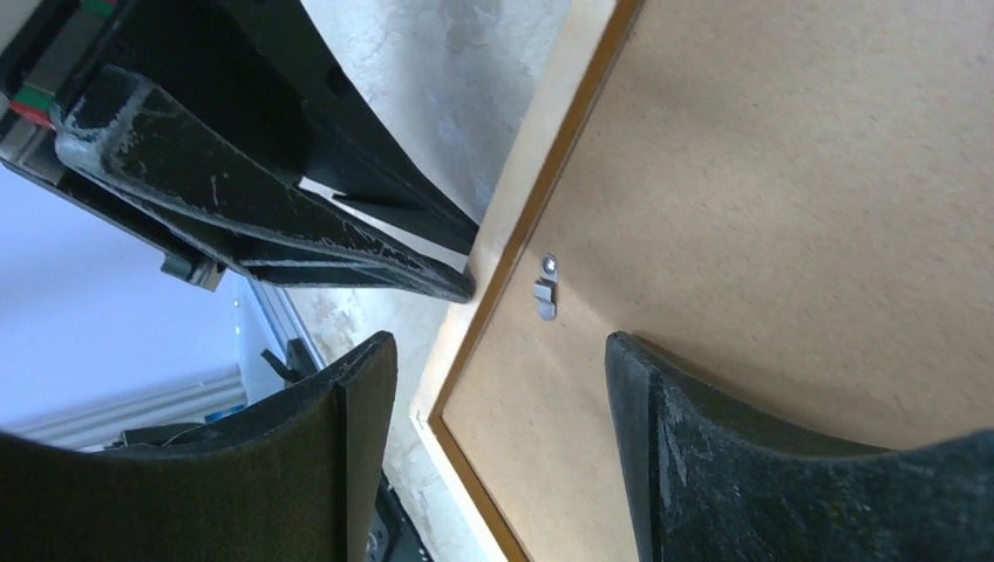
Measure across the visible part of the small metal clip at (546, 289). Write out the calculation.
True span: about 2.3 cm
Edges: (546, 254), (546, 320)
Apparent span = 320 - 254 = 66 px
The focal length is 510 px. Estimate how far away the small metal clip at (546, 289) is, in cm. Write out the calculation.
Distance = focal length * true span / apparent span = 510 * 2.3 / 66 = 17.8 cm
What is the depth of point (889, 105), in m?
0.093
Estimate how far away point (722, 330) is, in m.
0.128
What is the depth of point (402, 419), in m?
0.321
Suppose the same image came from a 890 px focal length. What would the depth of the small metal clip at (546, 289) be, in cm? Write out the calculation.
Distance = focal length * true span / apparent span = 890 * 2.3 / 66 = 31.0 cm
